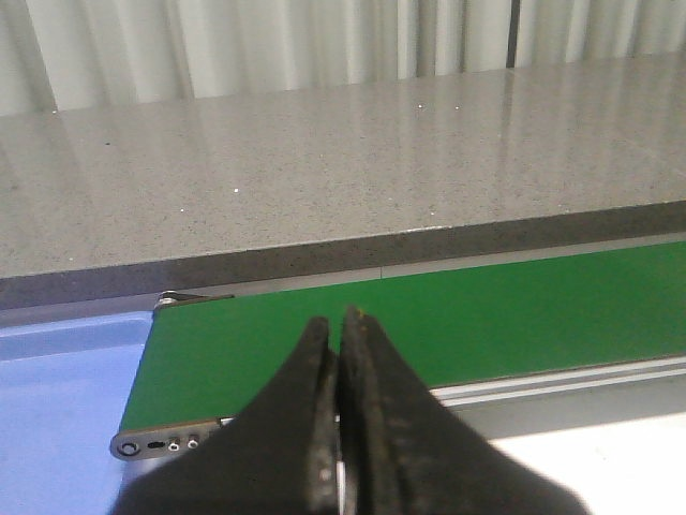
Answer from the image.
point <404, 298> z distance from camera: 501 millimetres
point <79, 453> distance from viewpoint: 459 millimetres
farther from lens, point <339, 69> or point <428, 427>: Point <339, 69>
point <50, 223> distance from viewpoint: 643 millimetres
closer to camera (point <31, 321> vs point <535, 352>): Point <535, 352>
